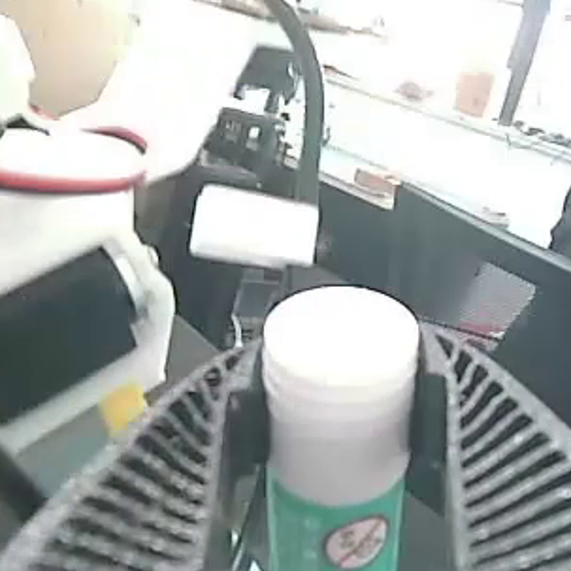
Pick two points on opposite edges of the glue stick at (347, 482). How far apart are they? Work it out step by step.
Physical span ≈ 2.0 cm
Opposite edges: (268, 482), (402, 482)
Apparent span = 402 - 268 = 134 px
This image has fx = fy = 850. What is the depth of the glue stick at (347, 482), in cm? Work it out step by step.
Depth = focal length × physical span / apparent span = 850 × 2.0 / 134 = 12.7 cm
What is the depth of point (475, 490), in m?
0.096
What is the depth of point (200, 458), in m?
0.100
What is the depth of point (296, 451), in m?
0.121
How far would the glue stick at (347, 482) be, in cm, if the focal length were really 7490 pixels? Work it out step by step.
Depth = focal length × physical span / apparent span = 7490 × 2.0 / 134 = 111.8 cm
